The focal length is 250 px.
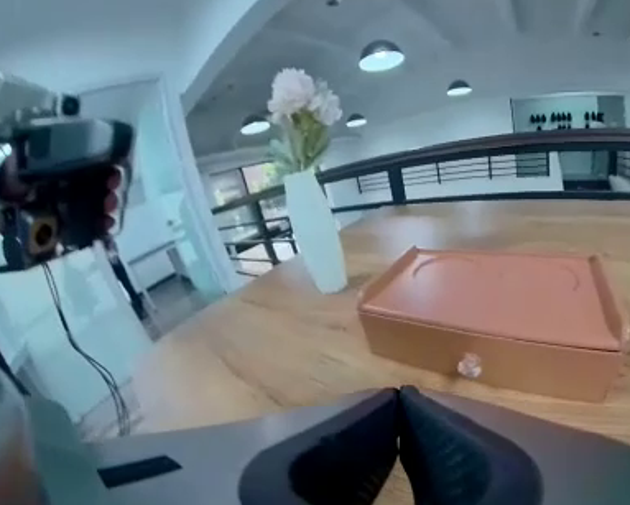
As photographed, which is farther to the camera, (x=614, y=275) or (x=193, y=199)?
(x=193, y=199)

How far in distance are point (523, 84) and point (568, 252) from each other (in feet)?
22.460

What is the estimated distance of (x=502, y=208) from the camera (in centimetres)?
63.0

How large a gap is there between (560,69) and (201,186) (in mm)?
7497

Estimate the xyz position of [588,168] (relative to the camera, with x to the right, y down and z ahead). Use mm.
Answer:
(5955, -2128, 3280)

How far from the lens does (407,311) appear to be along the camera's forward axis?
22.6 cm

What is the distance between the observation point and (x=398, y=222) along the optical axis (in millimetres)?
789

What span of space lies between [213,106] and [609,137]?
609.7cm

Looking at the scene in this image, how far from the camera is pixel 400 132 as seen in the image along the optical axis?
228.72 inches

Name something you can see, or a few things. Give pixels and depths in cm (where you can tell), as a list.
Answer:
- small clear knob [471, 367]
- box [500, 319]: 16.6 cm

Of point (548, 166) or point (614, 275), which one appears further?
point (548, 166)

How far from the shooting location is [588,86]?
2936mm

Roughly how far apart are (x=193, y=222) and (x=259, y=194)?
1031 millimetres

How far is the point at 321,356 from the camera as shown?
0.322 metres

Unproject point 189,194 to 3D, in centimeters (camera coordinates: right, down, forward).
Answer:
(-127.4, -57.0, 253.5)

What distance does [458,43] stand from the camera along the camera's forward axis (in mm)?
4029

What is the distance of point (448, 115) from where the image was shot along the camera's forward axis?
5.086 m

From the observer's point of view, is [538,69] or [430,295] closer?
[430,295]
